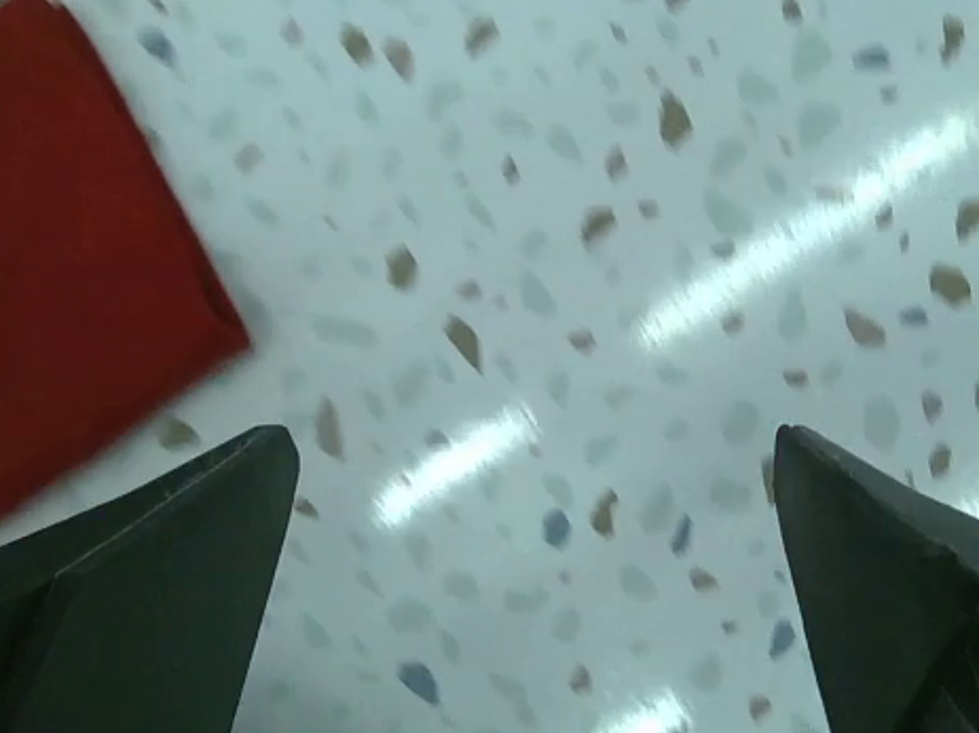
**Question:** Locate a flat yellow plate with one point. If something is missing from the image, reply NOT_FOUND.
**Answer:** NOT_FOUND

**Question:** folded crimson shirt visible? (yes/no)
**Answer:** yes

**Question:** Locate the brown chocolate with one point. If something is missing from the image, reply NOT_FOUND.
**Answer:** NOT_FOUND

